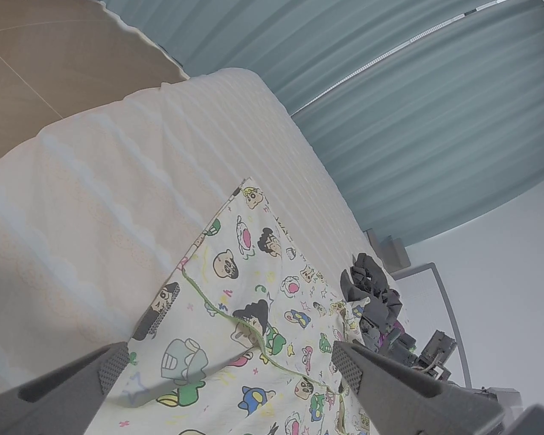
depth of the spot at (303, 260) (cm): 45
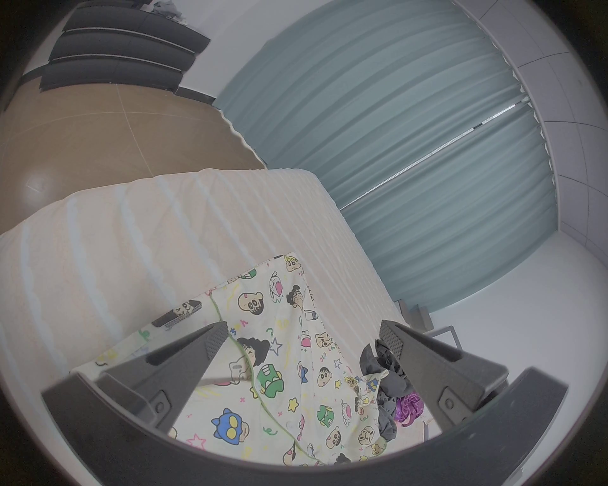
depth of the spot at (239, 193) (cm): 36
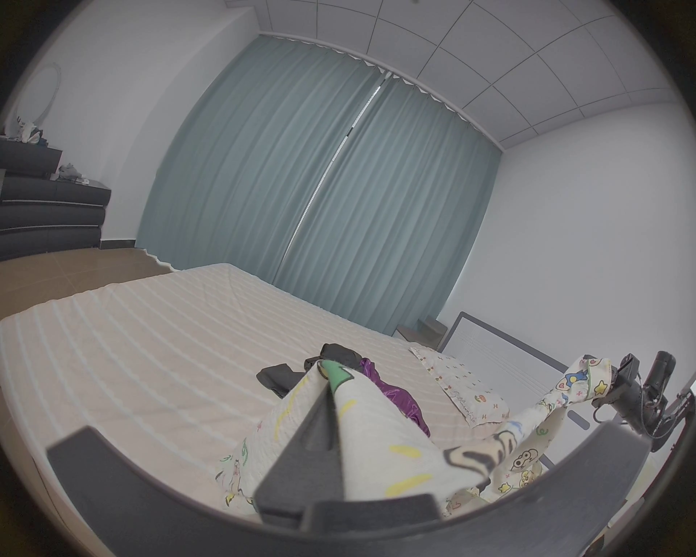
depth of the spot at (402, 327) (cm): 184
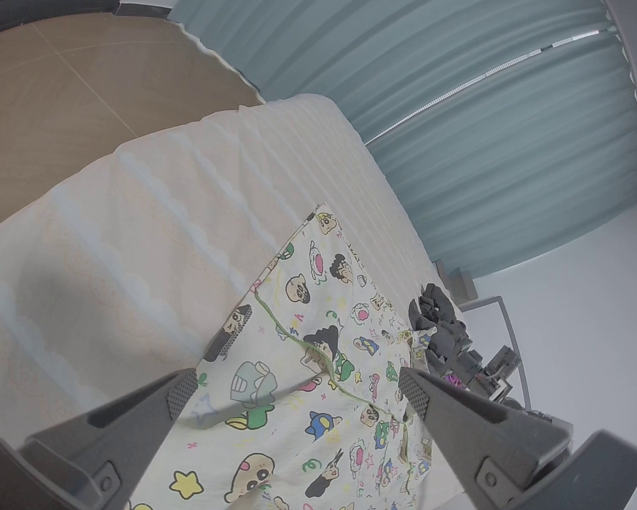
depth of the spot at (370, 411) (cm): 28
